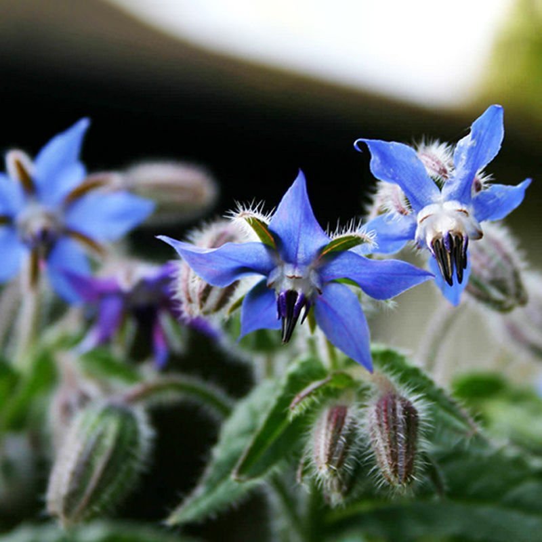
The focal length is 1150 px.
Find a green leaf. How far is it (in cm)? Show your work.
Location: (226, 459)
Endpoints: (194, 520), (268, 381)
Apparent span = √((268 - 194)² + (520 - 381)²) = 157 px
Actual span ≈ 1.6 cm
Distance = focal length · actual span / apparent span = 1150 · 1.6 / 157 = 11.7 cm
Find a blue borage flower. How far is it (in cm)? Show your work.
Location: (303, 276)
Endpoints: (158, 237), (429, 278)
Apparent span = √((429 - 158)² + (278 - 237)²) = 274 px
Actual span ≈ 2.4 cm
Distance = focal length · actual span / apparent span = 1150 · 2.4 / 274 = 10.1 cm
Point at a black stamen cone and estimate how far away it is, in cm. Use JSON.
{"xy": [451, 257], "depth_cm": 9.7}
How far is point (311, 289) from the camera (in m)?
0.102
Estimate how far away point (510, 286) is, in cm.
11.8
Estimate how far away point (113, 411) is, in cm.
12.8
